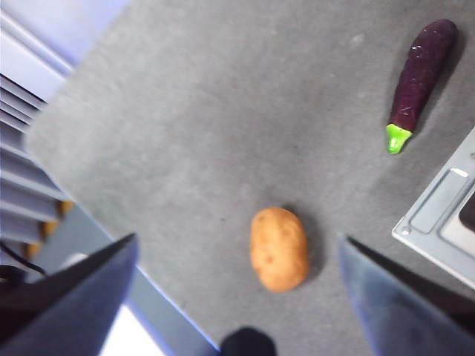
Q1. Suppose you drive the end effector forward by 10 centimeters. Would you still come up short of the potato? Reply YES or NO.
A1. YES

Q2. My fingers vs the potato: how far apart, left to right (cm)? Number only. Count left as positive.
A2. -3.8

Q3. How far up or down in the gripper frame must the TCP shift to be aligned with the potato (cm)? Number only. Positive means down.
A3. 12.0

